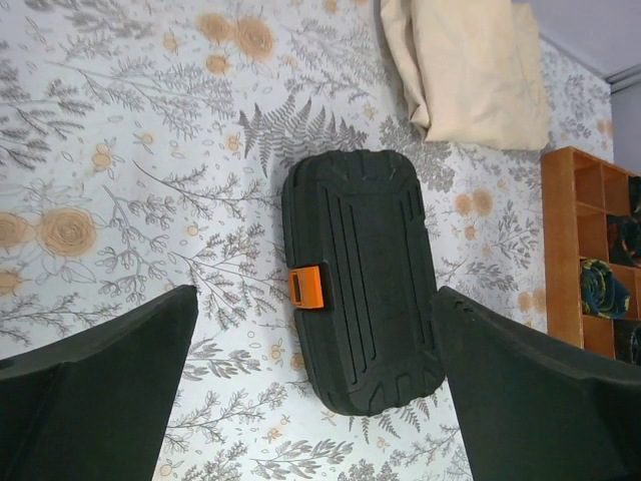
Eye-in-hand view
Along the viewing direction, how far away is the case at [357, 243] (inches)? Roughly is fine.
14 inches.
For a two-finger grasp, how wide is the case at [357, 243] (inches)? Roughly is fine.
6 inches.
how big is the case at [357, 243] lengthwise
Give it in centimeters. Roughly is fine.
24 centimeters.
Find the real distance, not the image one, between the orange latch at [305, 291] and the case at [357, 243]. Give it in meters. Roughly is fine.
0.06 meters.
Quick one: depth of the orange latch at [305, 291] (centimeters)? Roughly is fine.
34 centimeters.
